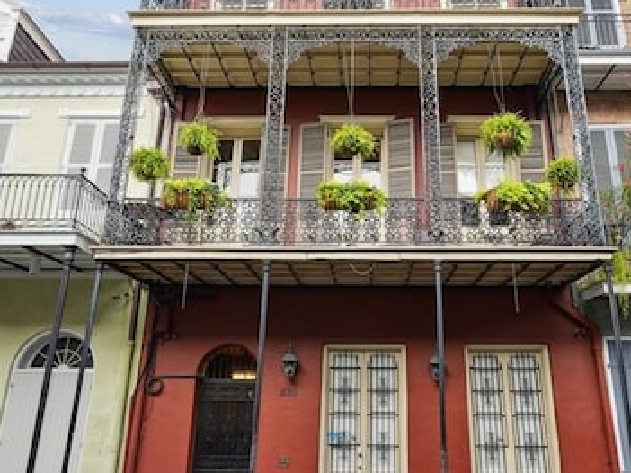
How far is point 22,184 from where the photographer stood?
33.0 ft

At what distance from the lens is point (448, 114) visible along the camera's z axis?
31.9 ft

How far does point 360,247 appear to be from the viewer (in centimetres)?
741

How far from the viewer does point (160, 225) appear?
8.40m

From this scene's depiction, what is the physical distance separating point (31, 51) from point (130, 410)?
28.8 ft

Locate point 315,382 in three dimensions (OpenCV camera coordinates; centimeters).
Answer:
(2, 228, 866)

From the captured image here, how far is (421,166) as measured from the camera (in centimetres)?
941

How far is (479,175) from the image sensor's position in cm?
946

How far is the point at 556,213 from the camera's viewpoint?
25.9 feet

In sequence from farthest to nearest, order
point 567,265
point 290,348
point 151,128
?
point 151,128 → point 290,348 → point 567,265

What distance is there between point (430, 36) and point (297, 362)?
5596mm

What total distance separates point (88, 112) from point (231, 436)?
6473 millimetres

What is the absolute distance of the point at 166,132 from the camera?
1025cm

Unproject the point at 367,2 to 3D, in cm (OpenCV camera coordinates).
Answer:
(91, -403, 929)

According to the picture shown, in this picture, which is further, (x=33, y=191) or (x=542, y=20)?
(x=33, y=191)

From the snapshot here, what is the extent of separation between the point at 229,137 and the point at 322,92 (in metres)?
1.93

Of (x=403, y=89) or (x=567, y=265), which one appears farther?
(x=403, y=89)

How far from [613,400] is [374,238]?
4.46m

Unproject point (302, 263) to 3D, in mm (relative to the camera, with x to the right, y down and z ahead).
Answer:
(-160, 378, 7800)

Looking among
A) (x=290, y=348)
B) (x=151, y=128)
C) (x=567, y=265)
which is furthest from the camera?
(x=151, y=128)

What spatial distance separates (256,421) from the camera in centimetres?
681

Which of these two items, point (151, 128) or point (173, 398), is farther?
point (151, 128)

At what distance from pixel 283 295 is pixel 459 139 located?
4.26 metres
